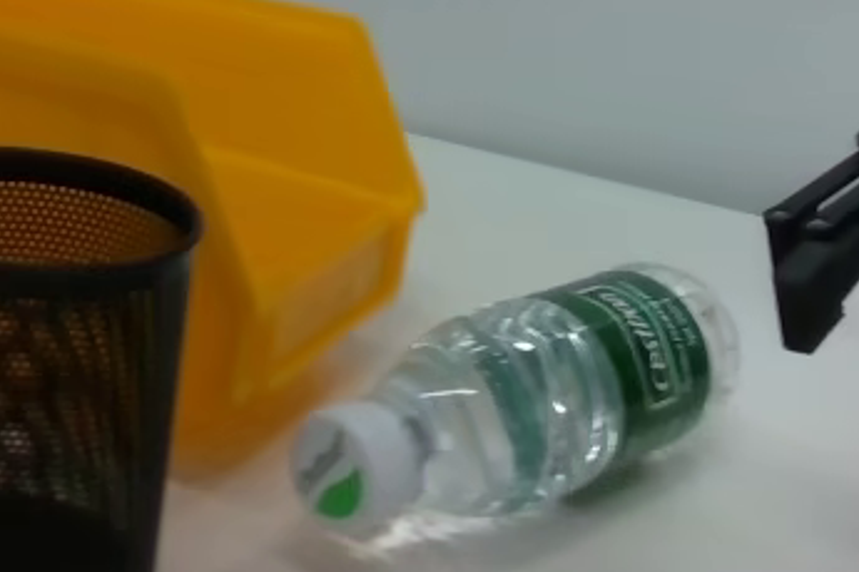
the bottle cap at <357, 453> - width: 0.032 metres
